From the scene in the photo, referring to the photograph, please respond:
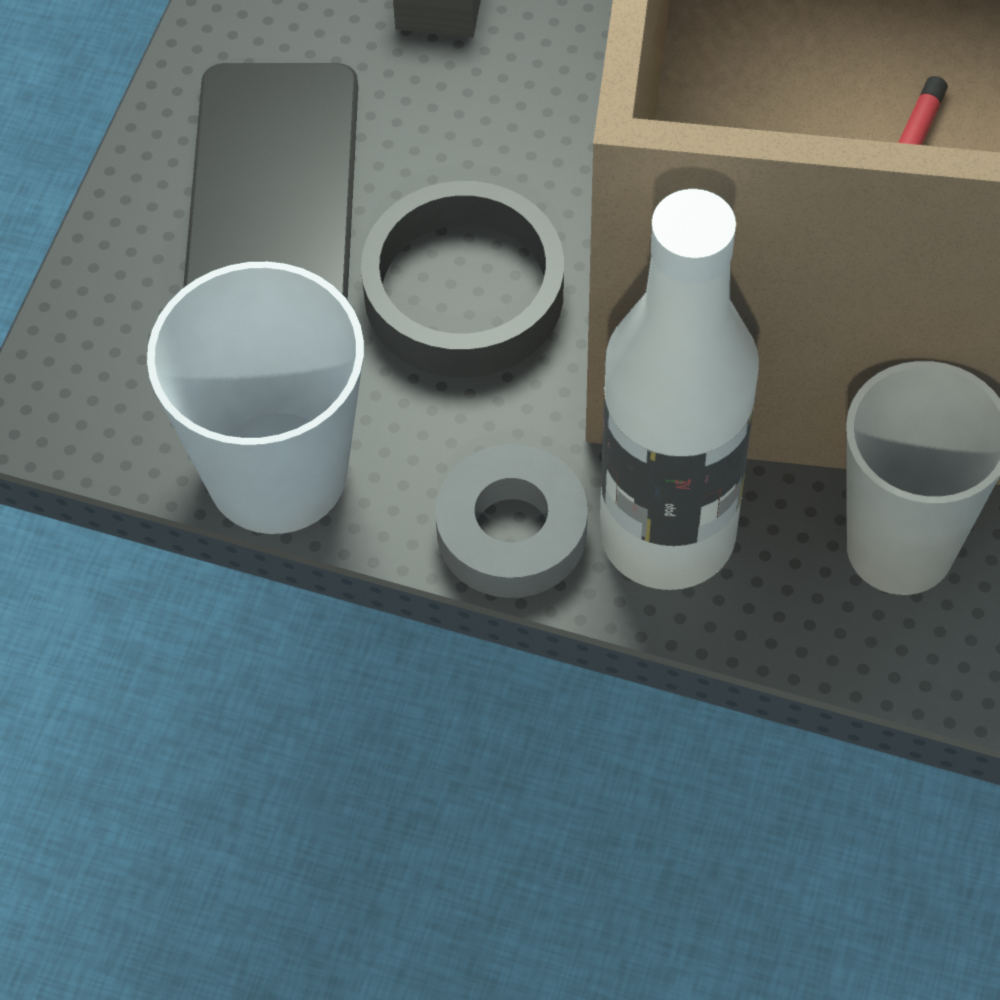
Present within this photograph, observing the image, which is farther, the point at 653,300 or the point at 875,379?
the point at 875,379

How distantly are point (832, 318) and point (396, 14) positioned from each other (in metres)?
0.329

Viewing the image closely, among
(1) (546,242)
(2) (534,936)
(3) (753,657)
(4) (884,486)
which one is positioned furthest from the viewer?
(2) (534,936)

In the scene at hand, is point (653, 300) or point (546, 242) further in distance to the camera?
point (546, 242)

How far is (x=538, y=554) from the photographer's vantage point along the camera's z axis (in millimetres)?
1125

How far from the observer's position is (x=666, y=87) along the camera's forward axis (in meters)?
1.266

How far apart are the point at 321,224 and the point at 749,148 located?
0.301 m

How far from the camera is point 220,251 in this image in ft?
3.993

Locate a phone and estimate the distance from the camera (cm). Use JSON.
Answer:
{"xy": [274, 169], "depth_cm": 123.9}

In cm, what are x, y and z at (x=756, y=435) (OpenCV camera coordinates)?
(11.2, -2.8, 115.0)

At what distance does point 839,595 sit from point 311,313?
0.844 ft

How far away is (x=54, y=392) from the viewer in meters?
1.191

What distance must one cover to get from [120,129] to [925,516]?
1.475 feet

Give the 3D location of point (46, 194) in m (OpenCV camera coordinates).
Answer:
(-0.387, -0.261, 2.242)

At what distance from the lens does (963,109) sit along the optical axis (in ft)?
4.124

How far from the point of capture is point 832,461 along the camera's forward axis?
1161 mm

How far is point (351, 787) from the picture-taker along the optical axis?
6.465 feet

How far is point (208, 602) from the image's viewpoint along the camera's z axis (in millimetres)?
2049
